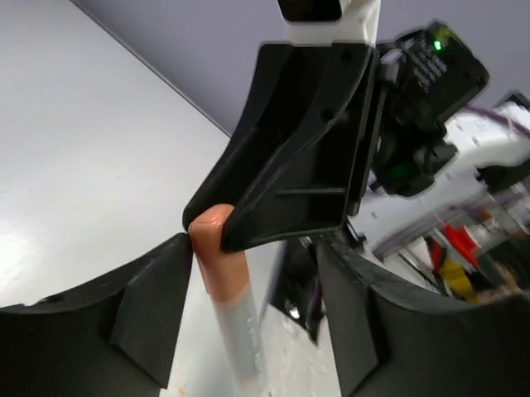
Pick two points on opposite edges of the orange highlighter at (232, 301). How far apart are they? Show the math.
True span ~ 2.0 cm
Edges: (214, 306), (253, 297)
Span in the image = sqrt((253 - 214)**2 + (306 - 297)**2) = 40 px
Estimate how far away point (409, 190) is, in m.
0.299
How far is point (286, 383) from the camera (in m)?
0.434
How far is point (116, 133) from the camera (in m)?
0.501
